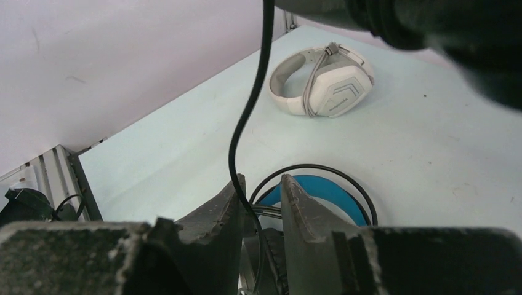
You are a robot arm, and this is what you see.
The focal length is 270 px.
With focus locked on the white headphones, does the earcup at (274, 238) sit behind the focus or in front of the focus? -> in front of the focus
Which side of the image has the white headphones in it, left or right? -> right
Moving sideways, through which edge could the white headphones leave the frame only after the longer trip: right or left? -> left
